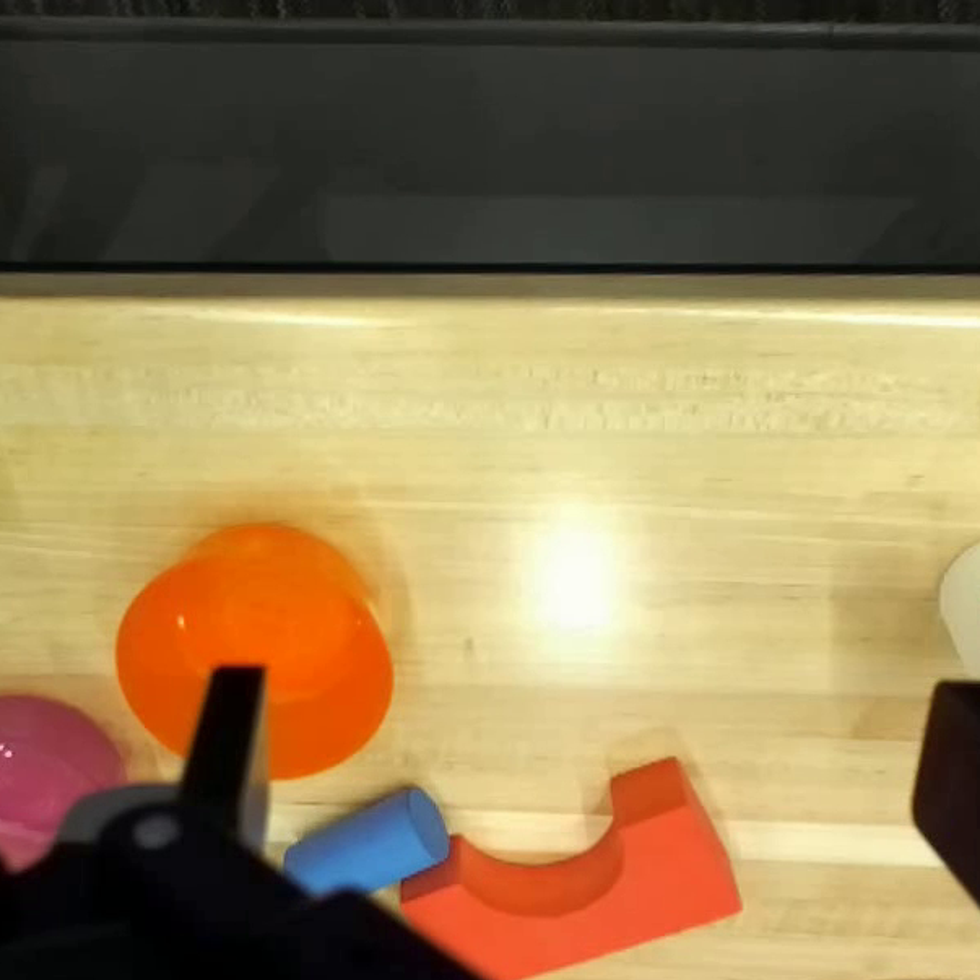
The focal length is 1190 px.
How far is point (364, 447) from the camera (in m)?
0.497
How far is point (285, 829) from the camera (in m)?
0.611
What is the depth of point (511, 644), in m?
0.543
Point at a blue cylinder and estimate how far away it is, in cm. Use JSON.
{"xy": [389, 839], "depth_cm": 56.6}
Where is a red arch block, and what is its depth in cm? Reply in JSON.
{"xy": [519, 920], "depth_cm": 58.2}
